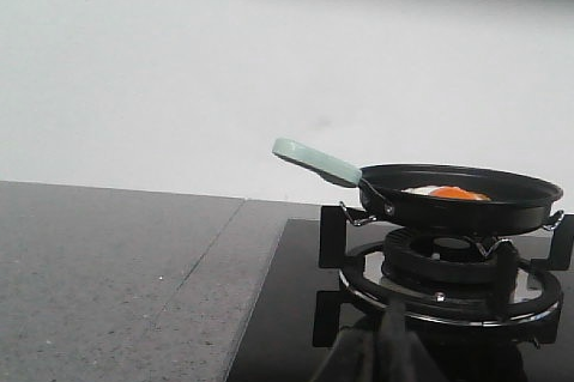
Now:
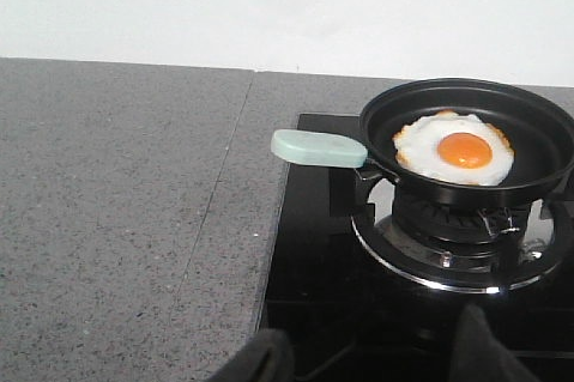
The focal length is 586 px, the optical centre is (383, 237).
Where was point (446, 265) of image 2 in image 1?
[439, 299]
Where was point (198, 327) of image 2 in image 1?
[174, 342]
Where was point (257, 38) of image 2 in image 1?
[250, 168]
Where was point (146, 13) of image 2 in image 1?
[151, 143]
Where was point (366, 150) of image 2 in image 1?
[360, 175]
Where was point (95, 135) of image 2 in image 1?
[84, 225]
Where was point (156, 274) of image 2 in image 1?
[133, 307]
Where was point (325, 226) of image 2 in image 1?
[313, 283]
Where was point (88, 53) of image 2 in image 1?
[87, 178]
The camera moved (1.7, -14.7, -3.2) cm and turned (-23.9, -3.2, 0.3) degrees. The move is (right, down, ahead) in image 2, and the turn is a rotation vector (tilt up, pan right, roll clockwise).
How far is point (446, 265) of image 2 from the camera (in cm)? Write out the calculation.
Match in image 1: (439, 299)
Lens distortion: small
Without the rotation = (439, 299) rotated by (23.9, 3.2, -0.3) degrees = (476, 47)
Parallax in y = 47 − 265 = -218 px
Pixels from centre = 47 − 237 = -190 px
Depth = (focal length × move down − pixels from centre × move ahead) ÷ parallax = (586 × (-14.7) − (-190) × (-3.2)) ÷ (-218) = (-8614.2 − 608) ÷ (-218) = -9222.2 ÷ (-218) = 42.3 cm
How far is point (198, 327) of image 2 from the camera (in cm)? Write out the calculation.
Match in image 1: (174, 342)
Lens distortion: small
Without the rotation = (174, 342) rotated by (23.9, 3.2, -0.3) degrees = (208, 95)
Parallax in y = 95 − 327 = -232 px
Pixels from centre = 95 − 237 = -142 px
Depth = (focal length × move down − pixels from centre × move ahead) ÷ parallax = (586 × (-14.7) − (-142) × (-3.2)) ÷ (-232) = (-8614.2 − 454.4) ÷ (-232) = -9068.6 ÷ (-232) = 39.1 cm
